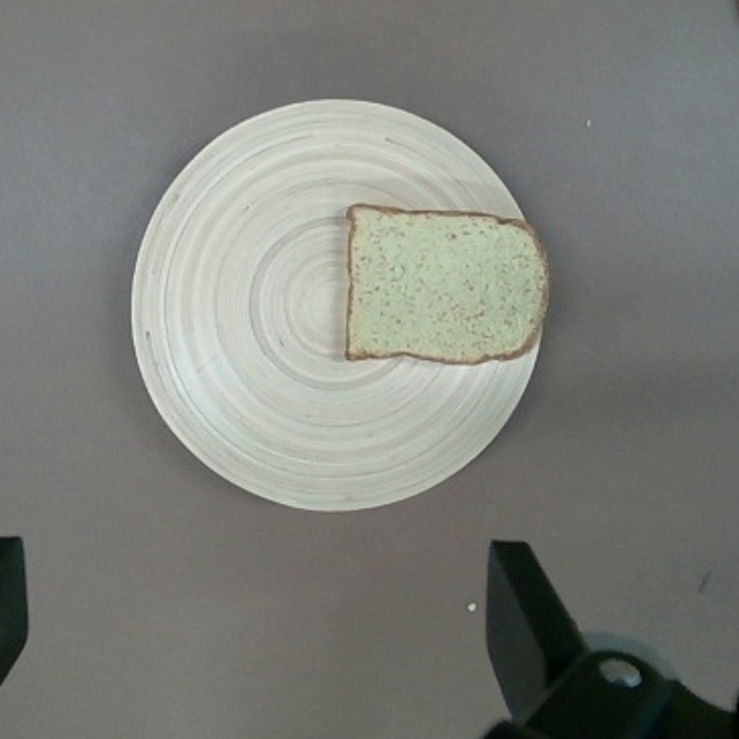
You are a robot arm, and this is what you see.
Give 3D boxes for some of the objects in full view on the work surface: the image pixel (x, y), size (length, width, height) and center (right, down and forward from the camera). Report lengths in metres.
round white plate: [241, 282], [0.299, 0.284, 0.037], [-0.032, -0.046, 0.594] m

